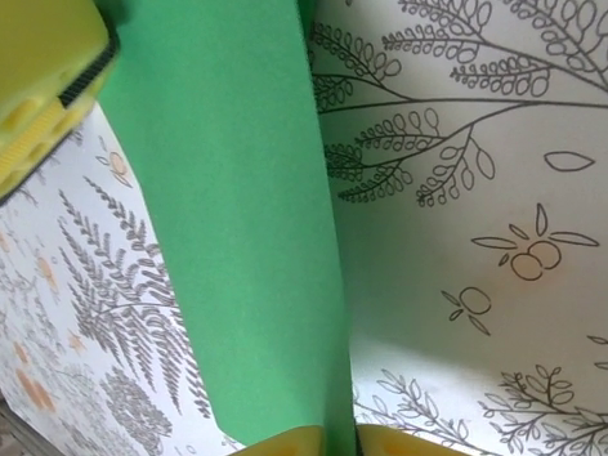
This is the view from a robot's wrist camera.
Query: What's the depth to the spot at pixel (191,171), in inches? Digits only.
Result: 4.9
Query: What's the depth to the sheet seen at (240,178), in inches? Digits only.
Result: 4.2
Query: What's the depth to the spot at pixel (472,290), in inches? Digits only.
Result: 3.5
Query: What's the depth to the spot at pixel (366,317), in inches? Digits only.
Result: 4.4
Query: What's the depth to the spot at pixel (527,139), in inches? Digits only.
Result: 2.9
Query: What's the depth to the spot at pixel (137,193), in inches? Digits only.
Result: 6.4
